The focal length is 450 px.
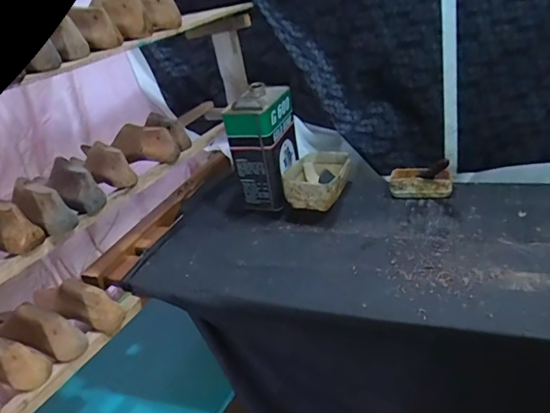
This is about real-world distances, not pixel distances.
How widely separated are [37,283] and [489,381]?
105.7 cm

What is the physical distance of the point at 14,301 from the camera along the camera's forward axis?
3.366ft

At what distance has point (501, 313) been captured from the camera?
0.628 metres

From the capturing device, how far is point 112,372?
36.90 inches

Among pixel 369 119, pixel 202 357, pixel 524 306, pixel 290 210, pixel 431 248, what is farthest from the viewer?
pixel 369 119

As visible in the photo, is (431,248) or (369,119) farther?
(369,119)

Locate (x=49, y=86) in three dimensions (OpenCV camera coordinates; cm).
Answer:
(-64.4, -34.3, 127.8)

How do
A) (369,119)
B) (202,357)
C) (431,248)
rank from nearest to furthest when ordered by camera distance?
(431,248), (202,357), (369,119)

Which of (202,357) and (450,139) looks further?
(450,139)

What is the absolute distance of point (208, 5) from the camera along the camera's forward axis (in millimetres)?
1202

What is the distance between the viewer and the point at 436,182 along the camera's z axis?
93.6cm

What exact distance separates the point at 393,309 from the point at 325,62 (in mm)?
753

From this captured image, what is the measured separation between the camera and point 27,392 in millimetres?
667

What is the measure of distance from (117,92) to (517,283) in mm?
1159

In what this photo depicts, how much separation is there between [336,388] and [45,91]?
110.0 cm

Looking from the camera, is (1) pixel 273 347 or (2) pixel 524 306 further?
(1) pixel 273 347

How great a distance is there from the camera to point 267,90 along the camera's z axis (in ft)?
3.365

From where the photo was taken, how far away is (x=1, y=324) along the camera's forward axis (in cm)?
81.5

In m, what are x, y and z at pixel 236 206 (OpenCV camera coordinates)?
(-0.092, 0.001, 1.086)

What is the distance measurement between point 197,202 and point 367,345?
594 mm

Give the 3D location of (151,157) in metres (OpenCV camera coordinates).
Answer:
(-0.248, -0.099, 0.904)

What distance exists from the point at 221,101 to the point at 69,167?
630mm

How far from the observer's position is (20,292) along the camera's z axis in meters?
1.041
